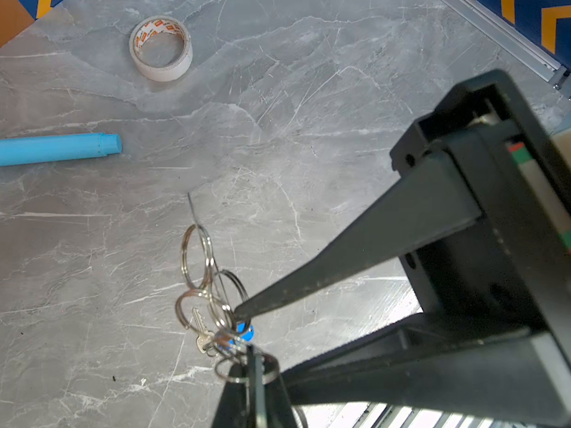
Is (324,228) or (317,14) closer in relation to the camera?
(324,228)

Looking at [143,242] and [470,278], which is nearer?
[470,278]

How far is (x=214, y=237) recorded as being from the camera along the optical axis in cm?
42.3

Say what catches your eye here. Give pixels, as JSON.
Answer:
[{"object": "wire ring", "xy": [196, 257]}]

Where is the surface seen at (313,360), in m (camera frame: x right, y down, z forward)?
(0.009, 0.050, 0.117)

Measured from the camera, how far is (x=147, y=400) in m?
0.38

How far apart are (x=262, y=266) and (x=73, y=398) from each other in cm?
27.6

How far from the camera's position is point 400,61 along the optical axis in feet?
1.68

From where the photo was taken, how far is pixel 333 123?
0.48 metres

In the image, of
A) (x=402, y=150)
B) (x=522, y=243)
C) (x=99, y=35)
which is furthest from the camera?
(x=99, y=35)

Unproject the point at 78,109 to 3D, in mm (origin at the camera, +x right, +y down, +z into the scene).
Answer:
(-313, -148, 436)

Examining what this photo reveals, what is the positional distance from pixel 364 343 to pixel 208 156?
372 millimetres

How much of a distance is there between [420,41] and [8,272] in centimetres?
68.7

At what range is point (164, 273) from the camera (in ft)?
1.33

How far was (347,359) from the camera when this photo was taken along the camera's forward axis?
12.0 cm

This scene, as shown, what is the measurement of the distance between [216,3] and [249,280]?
16.60 inches

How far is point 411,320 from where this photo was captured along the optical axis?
13.0 centimetres

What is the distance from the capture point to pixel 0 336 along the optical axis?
0.37m
